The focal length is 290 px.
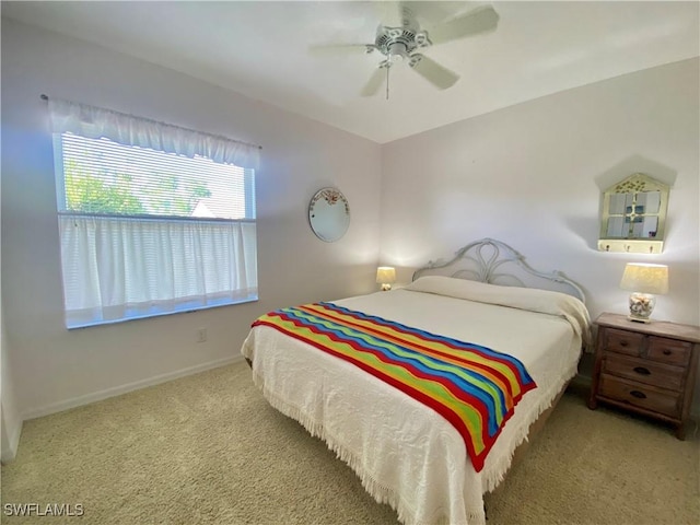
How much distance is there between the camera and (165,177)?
2455mm

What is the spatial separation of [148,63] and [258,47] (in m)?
0.97

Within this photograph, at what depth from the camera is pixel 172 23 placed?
74.2 inches

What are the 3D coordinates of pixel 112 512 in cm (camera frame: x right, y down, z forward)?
(-111, 117, 137)

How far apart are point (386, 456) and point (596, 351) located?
1.97m

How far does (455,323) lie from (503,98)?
2237 mm

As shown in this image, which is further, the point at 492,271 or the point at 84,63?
the point at 492,271

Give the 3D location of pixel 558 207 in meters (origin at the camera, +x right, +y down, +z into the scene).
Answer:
(1.95, -0.52, 2.74)

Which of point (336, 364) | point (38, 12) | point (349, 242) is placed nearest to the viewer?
point (336, 364)

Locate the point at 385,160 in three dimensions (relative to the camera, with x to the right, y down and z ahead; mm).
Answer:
(503, -1447, 4156)

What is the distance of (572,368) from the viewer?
2217mm

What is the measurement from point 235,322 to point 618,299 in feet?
11.3

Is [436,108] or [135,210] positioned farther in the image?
[436,108]

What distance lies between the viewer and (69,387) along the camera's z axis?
2.16m

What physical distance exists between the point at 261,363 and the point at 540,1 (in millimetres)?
2772

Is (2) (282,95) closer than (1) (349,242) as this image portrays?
Yes

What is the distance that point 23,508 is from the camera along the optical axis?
1.38m

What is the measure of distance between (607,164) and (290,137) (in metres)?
2.95

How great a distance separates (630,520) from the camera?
137cm

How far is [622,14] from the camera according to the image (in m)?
1.74

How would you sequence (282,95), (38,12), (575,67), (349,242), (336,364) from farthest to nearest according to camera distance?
(349,242), (282,95), (575,67), (38,12), (336,364)

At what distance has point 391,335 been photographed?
179 centimetres

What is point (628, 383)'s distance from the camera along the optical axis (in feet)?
6.85
